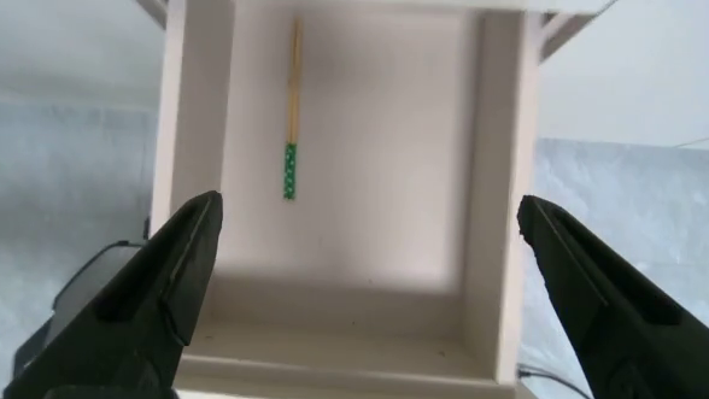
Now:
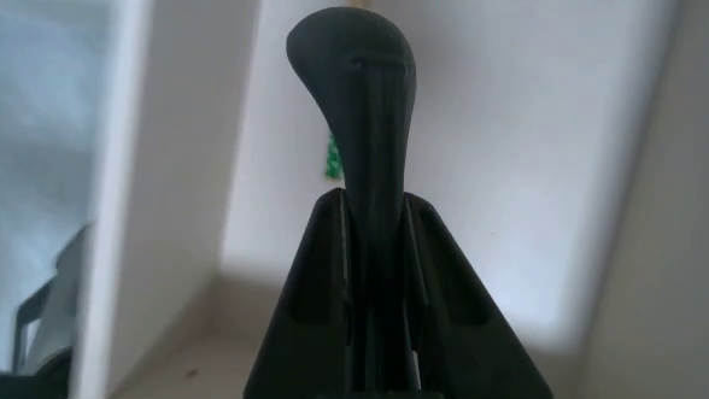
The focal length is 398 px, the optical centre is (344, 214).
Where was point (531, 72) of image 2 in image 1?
[410, 119]
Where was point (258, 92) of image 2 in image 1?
[234, 146]
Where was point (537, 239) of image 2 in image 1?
[431, 223]
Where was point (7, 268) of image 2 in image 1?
out of view
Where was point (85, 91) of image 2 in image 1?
[59, 159]
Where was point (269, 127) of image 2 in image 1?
[244, 169]
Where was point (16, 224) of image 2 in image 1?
out of view
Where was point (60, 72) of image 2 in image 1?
[34, 146]
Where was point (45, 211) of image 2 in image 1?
[21, 271]
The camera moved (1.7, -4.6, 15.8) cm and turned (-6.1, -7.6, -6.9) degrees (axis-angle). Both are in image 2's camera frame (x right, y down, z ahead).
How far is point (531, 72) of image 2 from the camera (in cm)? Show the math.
In image 1: (410, 119)
Lens distortion: small
Corrected for the turn = (410, 119) rotated by (6.1, 7.6, 6.9) degrees = (483, 81)
Shift in x = 483 - 531 = -48 px
Pixels from centre = 483 - 344 = 139 px
Depth = (focal length * move right - pixels from centre * move ahead) / shift = (398 * 1.7 - 139 * 15.8) / (-48) = (676.6 - 2196.2) / (-48) = -1519.6 / (-48) = 31.7 cm
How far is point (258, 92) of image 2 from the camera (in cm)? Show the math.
In image 1: (234, 146)
Lens distortion: small
Corrected for the turn = (234, 146) rotated by (6.1, 7.6, 6.9) degrees = (298, 94)
Shift in x = 298 - 258 = 40 px
Pixels from centre = 298 - 344 = -46 px
Depth = (focal length * move right - pixels from centre * move ahead) / shift = (398 * 1.7 - (-46) * 15.8) / 40 = (676.6 - (-726.8)) / 40 = 1403.4 / 40 = 35.1 cm
